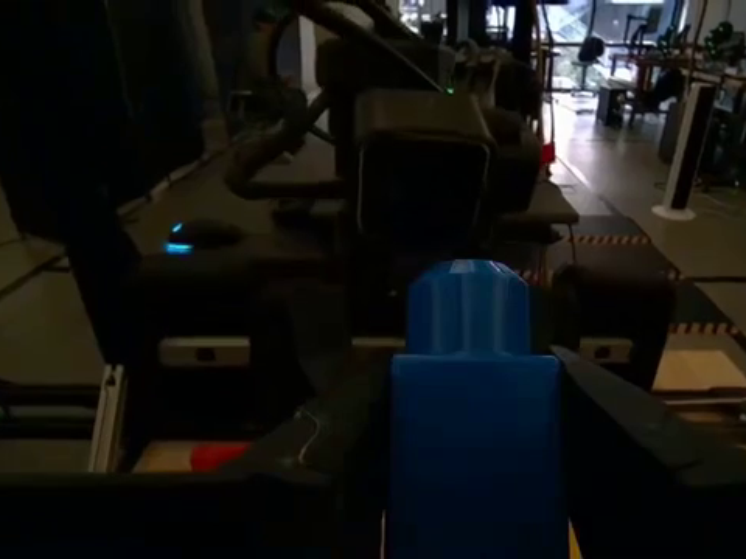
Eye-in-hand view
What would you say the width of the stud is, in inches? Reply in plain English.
The stud is approximately 0.9 inches in width.
